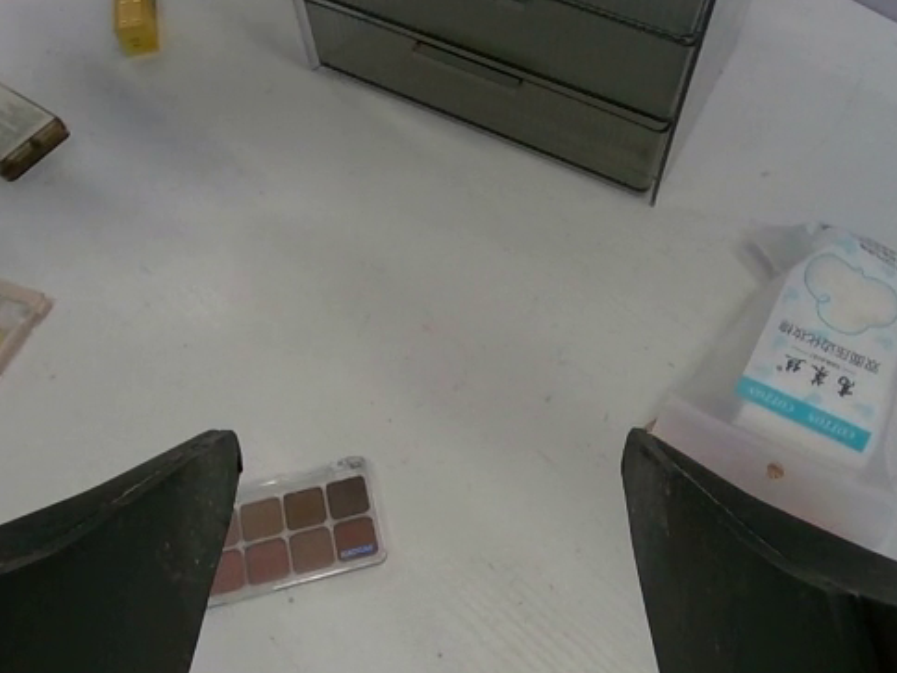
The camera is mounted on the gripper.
**Question:** how far is the bottom drawer near (584, 132) off the gripper centerline, left or right, in centimetres? Answer in JSON. Positive means right.
**Answer:** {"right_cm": 7.6}

**Question:** how far is the brown eyeshadow palette near (301, 527) off the gripper centerline, left or right, in centimetres? Answer in JSON. Positive means right.
**Answer:** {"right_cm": -7.0}

**Question:** Give the along-axis distance from the fingertip plane to the bottom drawer near (584, 132). I need it in centimetres. Answer in JSON.
**Answer:** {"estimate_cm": 29.1}

**Question:** Determine the axial distance between the fingertips and the brown eyeshadow palette near (301, 527). I need it in centimetres. Answer in JSON.
**Answer:** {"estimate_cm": 7.8}

